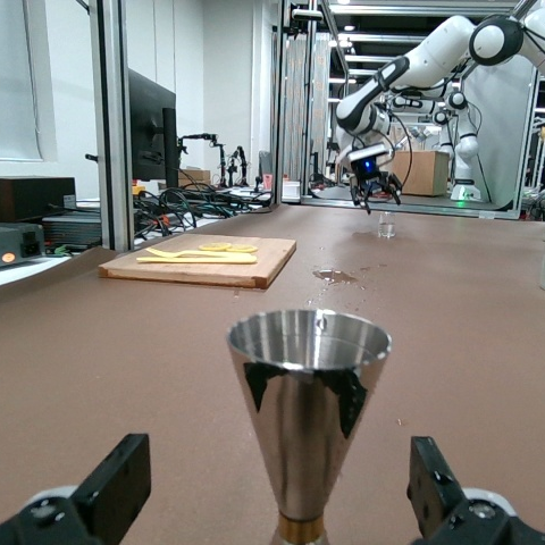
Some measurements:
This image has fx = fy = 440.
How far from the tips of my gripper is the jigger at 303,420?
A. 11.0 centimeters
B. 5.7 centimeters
B. 5.7 centimeters
